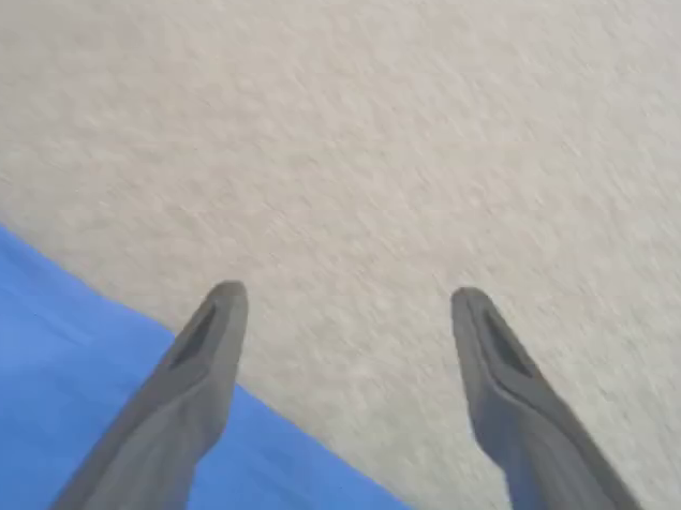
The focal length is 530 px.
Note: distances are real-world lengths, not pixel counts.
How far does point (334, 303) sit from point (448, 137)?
7.1 centimetres

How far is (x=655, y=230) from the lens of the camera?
176 mm

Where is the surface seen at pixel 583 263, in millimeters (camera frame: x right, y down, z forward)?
(77, 3, 168)

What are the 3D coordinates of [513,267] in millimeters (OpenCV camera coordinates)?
(53, 4, 164)

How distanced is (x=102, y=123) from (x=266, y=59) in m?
0.06

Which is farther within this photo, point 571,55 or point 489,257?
point 571,55

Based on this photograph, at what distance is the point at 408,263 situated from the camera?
0.16 meters

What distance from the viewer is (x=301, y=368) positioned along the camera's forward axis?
5.85 inches

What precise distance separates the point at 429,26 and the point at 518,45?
35mm

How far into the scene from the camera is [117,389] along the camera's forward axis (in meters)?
0.14

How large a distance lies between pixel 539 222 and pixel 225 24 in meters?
0.13

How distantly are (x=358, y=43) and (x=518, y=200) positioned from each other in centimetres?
8.2

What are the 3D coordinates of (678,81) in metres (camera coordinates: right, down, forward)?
(0.132, -0.067, 0.205)

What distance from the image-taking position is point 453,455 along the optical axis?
0.475 feet

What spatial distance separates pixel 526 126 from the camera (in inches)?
7.33

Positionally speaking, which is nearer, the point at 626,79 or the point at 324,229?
the point at 324,229

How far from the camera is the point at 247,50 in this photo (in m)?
0.19

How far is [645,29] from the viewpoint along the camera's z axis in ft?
0.71

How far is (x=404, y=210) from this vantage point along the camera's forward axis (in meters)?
0.17

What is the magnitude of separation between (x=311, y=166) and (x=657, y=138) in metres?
0.13

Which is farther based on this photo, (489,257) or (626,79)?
(626,79)
